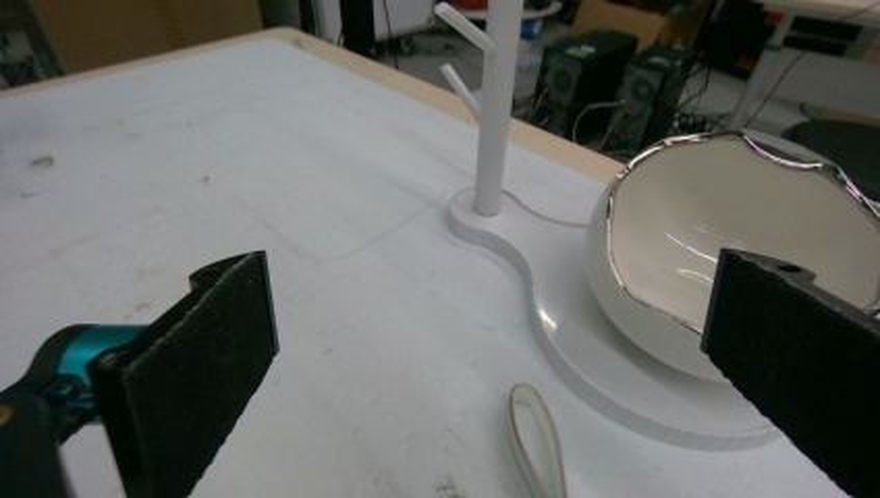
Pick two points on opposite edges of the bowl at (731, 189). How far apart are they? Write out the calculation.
Physical size ≈ 13.3 cm
Opposite edges: (603, 306), (847, 182)
Apparent size = √((847 − 603)² + (306 − 182)²) = 274 px
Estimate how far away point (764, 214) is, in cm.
24.9
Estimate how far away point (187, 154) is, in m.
0.420
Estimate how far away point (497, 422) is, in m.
0.239
